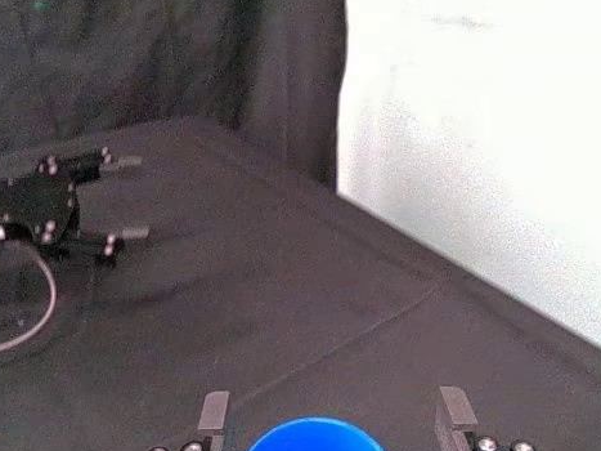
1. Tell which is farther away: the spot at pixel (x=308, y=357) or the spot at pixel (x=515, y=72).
spot at pixel (x=515, y=72)
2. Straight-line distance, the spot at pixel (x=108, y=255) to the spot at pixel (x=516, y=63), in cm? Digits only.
56.5
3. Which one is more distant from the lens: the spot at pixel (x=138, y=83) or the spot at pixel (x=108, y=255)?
spot at pixel (x=138, y=83)
